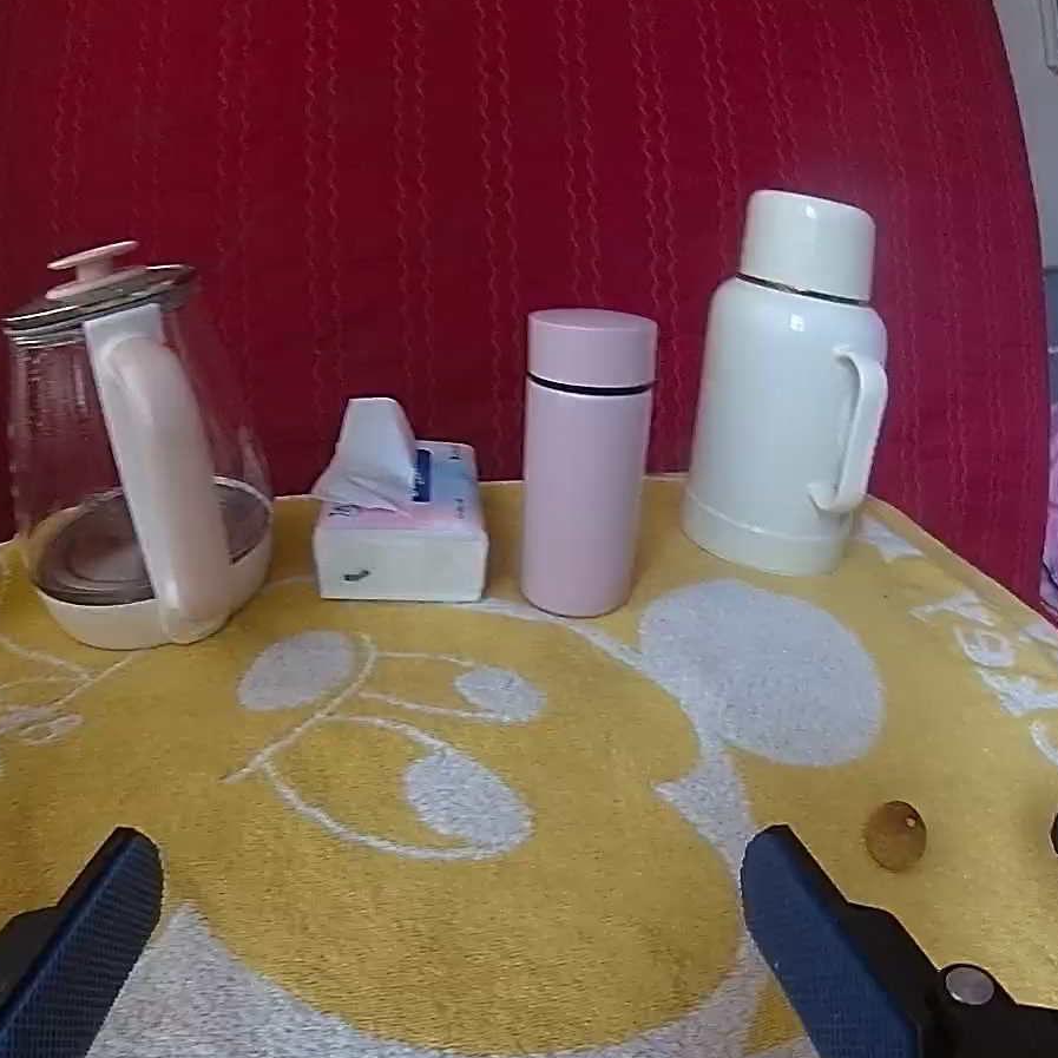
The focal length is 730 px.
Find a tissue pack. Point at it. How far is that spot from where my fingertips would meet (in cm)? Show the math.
Where the fingertips would meet: at (443, 821), depth ≈ 13.1 cm
Tissue pack: at (424, 549), depth ≈ 38.9 cm
Ahead = object depth - fingertip depth = 38.9 - 13.1 = 25.8 cm
Right of the fingertips ≈ -1.1 cm
Down from the fingertips ≈ -7.9 cm
Total distance = √(ahead² + right² + down²) = √(25.8² + (-1.1)² + (-7.9)²) = 27.0 cm
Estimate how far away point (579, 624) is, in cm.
38.5
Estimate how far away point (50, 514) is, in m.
0.34
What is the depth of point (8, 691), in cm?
32.7
